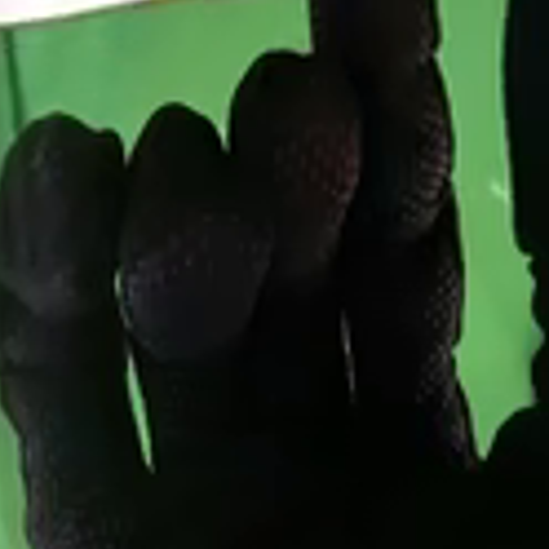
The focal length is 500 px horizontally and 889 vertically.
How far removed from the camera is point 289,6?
3.941ft

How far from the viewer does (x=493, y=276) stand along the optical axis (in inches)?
49.80

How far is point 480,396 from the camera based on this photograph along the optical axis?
131.3 cm

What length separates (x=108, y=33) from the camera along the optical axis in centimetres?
121.6

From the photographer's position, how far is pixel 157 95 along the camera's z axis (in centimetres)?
124.1

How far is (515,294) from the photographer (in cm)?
127.7

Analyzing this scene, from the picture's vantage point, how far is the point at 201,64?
1232 mm

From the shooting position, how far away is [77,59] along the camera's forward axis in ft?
4.027
